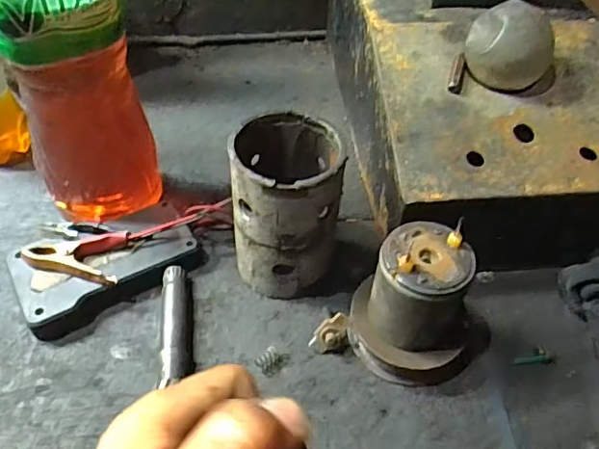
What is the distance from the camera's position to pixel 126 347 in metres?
0.343

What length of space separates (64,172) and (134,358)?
0.133m

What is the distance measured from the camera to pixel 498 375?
334 millimetres

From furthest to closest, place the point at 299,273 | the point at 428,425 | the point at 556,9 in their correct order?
the point at 556,9, the point at 299,273, the point at 428,425

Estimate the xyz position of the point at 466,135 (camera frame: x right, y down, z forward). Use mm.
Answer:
(110, -59, 359)

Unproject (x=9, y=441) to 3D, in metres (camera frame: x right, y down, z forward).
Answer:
(-0.162, 0.122, 0.304)

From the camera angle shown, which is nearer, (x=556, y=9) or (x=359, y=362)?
(x=359, y=362)

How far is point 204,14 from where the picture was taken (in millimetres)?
612

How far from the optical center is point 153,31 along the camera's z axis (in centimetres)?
60.8

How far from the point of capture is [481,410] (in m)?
0.321

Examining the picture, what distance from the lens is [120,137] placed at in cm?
35.8

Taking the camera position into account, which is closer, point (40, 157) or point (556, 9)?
point (40, 157)

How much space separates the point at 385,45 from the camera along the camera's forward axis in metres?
0.392

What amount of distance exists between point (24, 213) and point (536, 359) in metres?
0.382

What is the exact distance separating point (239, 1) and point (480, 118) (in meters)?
0.354

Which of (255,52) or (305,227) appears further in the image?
(255,52)

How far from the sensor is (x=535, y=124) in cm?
36.5

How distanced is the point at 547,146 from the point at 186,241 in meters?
0.251

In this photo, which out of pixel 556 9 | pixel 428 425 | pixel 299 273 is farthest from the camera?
pixel 556 9

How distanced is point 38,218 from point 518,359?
360 millimetres

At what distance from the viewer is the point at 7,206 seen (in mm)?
425

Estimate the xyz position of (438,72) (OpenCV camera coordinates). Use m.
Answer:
(0.098, -0.107, 0.383)

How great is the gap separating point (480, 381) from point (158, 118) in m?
0.360
